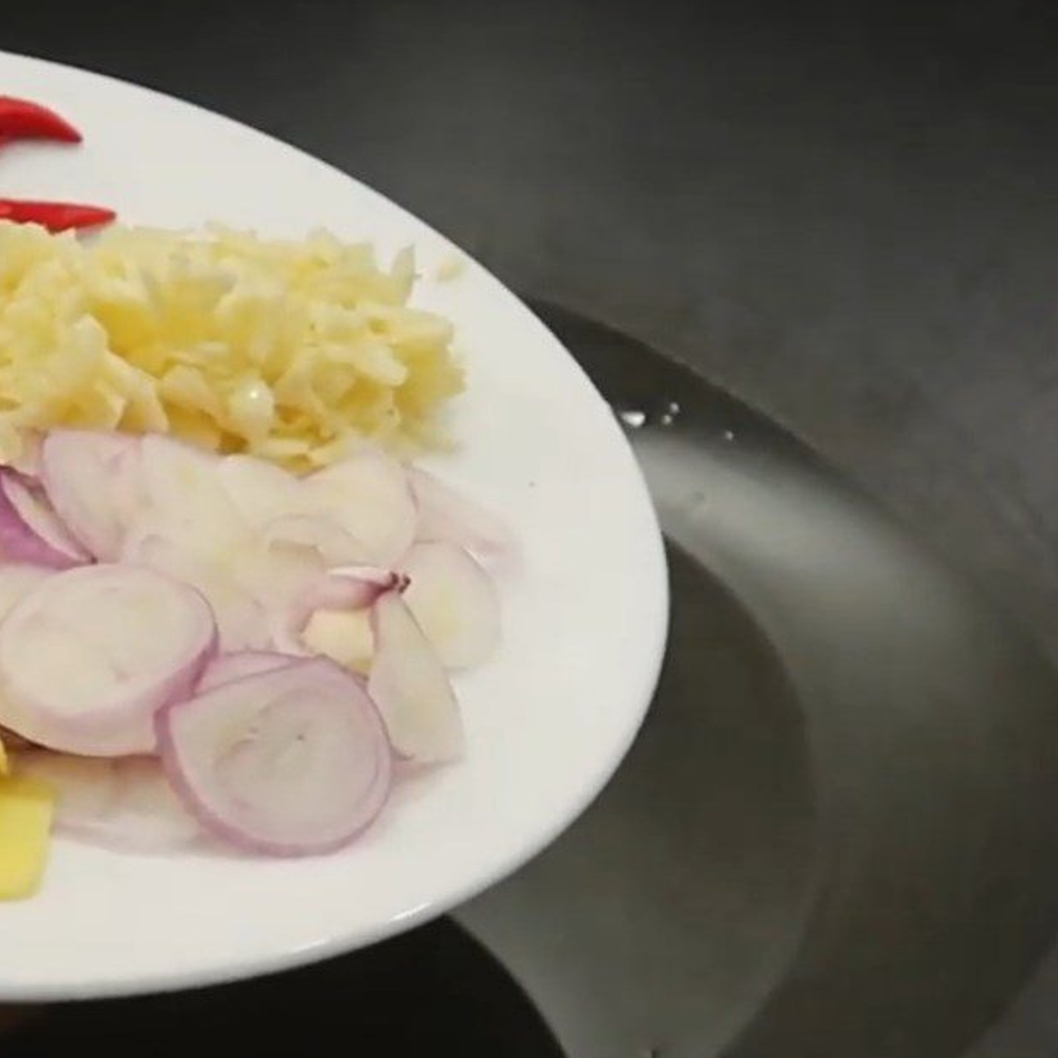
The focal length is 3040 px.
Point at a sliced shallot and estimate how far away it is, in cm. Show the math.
Location: (280, 759)
Opposite edges: (162, 752), (391, 765)
Apparent span = √((391 - 162)² + (765 - 752)²) = 229 px
Actual span ≈ 2.3 cm
Depth = focal length × actual span / apparent span = 3040 × 2.3 / 229 = 30.5 cm
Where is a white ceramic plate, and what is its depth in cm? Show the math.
Location: (500, 464)
Opposite edges: (172, 103), (418, 920)
Apparent span = √((418 - 172)² + (920 - 103)²) = 853 px
Actual span ≈ 9.5 cm
Depth = focal length × actual span / apparent span = 3040 × 9.5 / 853 = 33.9 cm
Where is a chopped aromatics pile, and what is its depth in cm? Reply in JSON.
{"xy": [176, 341], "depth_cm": 35.3}
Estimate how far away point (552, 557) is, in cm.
35.0
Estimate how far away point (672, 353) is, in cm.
47.1
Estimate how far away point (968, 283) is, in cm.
48.1
